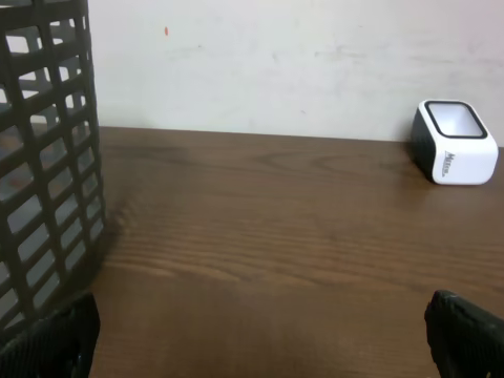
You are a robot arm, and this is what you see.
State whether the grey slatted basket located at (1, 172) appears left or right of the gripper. left
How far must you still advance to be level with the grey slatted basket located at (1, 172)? 9.8 centimeters
